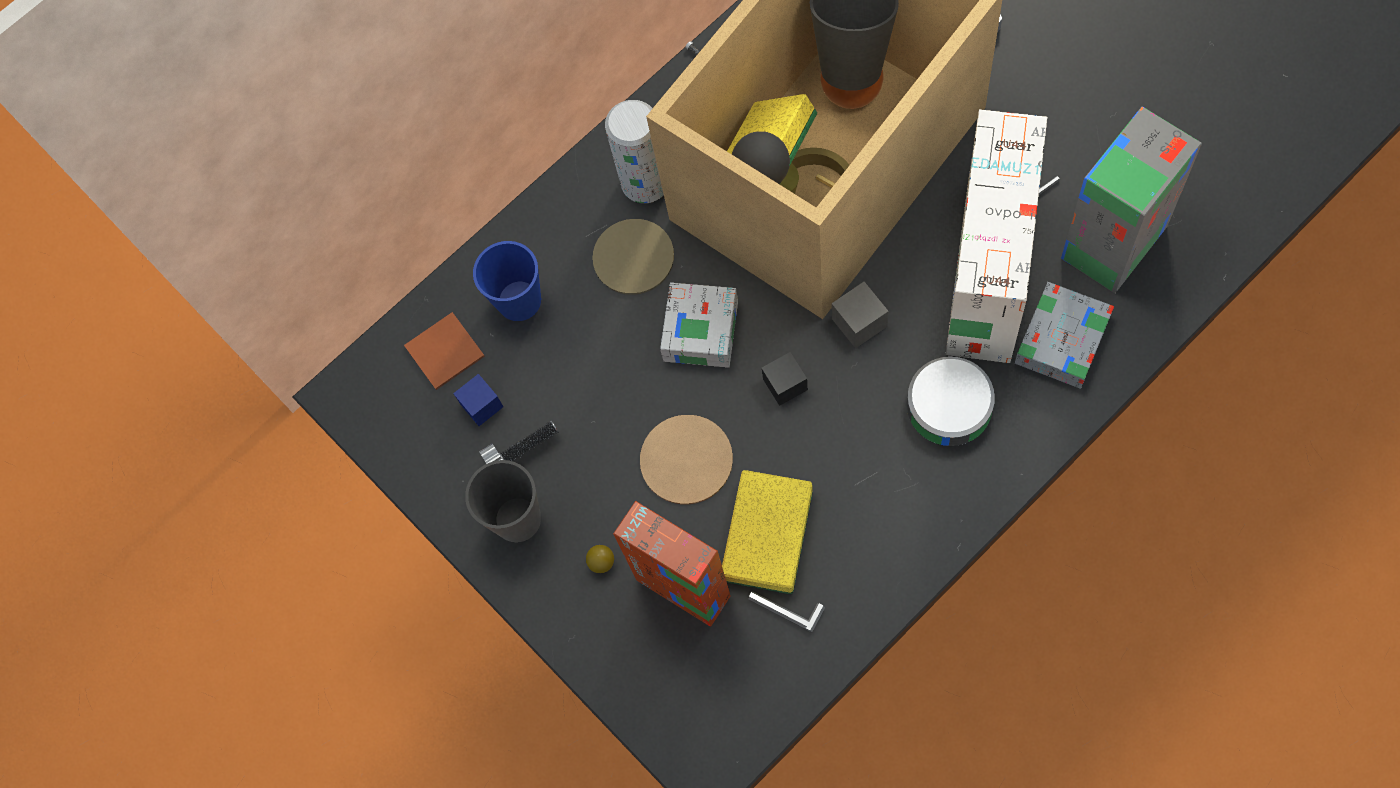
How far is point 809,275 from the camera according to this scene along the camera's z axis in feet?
5.312

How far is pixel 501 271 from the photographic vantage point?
5.626ft

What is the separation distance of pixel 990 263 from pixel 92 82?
897 millimetres

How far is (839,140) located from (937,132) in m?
0.141

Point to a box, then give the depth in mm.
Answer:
(699, 324), 1671 mm

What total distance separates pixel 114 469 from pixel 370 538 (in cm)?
40.0

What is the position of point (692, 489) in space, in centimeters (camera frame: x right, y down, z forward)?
(-0.7, 9.5, 164.5)

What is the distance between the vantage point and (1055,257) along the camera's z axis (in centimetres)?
170.3

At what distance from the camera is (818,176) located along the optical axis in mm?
1748

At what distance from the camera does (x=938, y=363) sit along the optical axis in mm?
1637

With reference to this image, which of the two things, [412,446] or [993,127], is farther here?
[412,446]

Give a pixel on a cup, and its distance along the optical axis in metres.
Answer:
[504, 500], 1.652 metres

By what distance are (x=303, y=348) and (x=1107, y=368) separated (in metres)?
1.146

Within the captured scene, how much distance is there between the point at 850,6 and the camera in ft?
5.546

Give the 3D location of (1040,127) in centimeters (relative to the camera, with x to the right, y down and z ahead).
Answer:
(32.6, -25.5, 157.6)

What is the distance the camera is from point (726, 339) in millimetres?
1663

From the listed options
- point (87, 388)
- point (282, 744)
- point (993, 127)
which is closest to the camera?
point (993, 127)

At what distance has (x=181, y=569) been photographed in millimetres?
2318

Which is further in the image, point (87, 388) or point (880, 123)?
point (87, 388)
